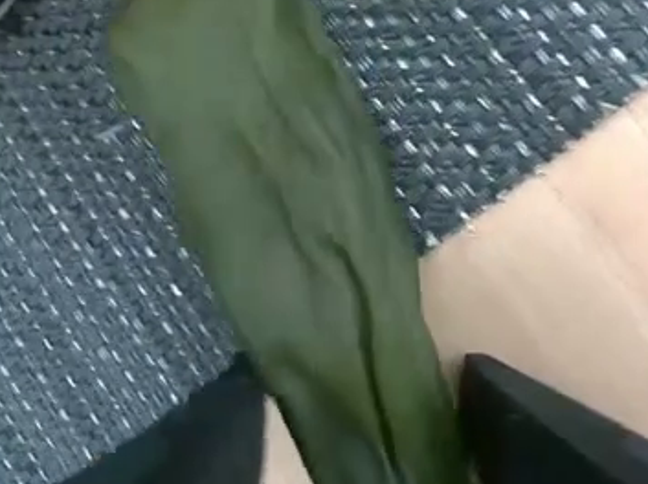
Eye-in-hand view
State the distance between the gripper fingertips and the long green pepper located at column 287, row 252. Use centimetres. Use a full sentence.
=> The separation between the fingertips and the long green pepper located at column 287, row 252 measures 2.7 cm.
